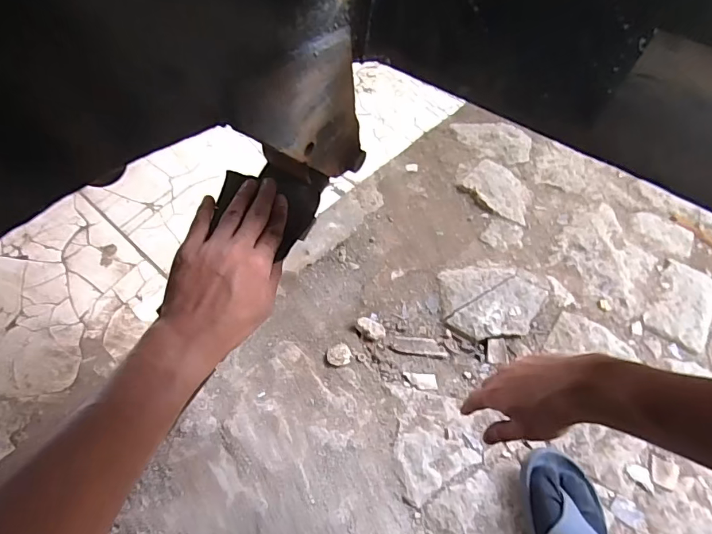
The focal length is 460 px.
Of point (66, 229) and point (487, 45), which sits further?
point (66, 229)

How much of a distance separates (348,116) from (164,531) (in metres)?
0.543

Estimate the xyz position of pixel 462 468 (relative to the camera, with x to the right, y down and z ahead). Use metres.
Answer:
(0.144, 0.278, 0.646)

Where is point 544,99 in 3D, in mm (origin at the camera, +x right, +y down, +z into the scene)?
(129, -116, 329)

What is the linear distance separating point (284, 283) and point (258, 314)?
445 mm

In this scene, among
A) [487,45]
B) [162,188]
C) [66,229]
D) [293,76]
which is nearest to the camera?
[293,76]

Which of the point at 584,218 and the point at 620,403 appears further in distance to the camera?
the point at 584,218

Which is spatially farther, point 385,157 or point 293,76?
point 385,157

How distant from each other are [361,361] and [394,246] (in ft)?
0.795

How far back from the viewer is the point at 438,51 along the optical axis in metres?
0.346

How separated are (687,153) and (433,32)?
198 millimetres

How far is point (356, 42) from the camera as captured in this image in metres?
0.327

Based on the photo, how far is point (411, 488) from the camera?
24.53 inches

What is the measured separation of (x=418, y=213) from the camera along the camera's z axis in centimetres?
93.0

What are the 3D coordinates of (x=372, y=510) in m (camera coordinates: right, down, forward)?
(0.020, 0.322, 0.610)

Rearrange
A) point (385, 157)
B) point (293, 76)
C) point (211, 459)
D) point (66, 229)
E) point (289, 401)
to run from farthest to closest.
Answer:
point (385, 157) > point (66, 229) > point (289, 401) > point (211, 459) > point (293, 76)

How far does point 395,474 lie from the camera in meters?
0.632

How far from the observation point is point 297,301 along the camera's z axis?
0.787m

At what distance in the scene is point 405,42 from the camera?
13.83 inches

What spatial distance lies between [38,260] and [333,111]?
2.331ft

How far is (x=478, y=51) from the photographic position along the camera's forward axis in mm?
333

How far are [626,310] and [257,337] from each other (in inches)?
25.16

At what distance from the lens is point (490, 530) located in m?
0.606
